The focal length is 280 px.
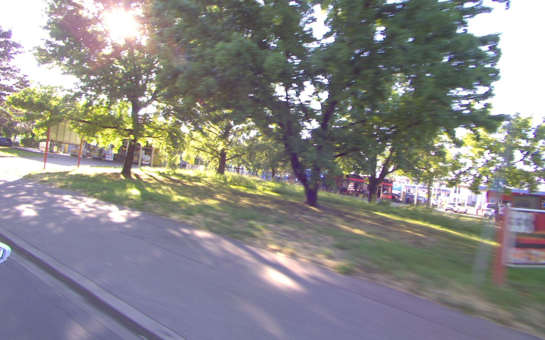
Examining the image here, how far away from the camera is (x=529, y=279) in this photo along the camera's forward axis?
17.8 ft

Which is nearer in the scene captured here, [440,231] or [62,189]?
[62,189]

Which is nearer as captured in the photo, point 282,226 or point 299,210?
point 282,226

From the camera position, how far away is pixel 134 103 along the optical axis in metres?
15.9

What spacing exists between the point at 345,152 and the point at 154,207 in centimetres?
676

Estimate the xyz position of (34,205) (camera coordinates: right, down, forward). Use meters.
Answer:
(-5.86, 0.65, 6.85)

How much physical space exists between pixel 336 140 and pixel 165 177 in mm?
14272

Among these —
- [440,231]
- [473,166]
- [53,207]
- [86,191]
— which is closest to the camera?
[53,207]

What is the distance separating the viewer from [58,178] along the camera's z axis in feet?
39.2

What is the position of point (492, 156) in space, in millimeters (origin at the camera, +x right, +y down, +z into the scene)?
(20694, -1883, 26453)

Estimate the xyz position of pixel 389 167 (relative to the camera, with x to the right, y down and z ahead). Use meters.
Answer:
(8.15, -0.66, 19.72)

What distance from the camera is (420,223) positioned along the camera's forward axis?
11748mm

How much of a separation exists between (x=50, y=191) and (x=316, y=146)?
904 cm

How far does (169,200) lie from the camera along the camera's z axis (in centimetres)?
907

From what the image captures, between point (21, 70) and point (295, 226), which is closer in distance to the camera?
point (295, 226)

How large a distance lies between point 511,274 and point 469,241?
3939 millimetres

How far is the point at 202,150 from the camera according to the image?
93.8ft

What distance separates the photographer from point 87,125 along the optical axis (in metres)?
17.0

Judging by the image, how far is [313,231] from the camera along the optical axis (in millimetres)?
6937

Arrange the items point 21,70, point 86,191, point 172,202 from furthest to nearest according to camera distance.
point 21,70
point 86,191
point 172,202

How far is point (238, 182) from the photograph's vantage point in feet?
64.4

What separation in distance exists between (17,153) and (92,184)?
2614cm

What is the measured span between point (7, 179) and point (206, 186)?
8312 mm
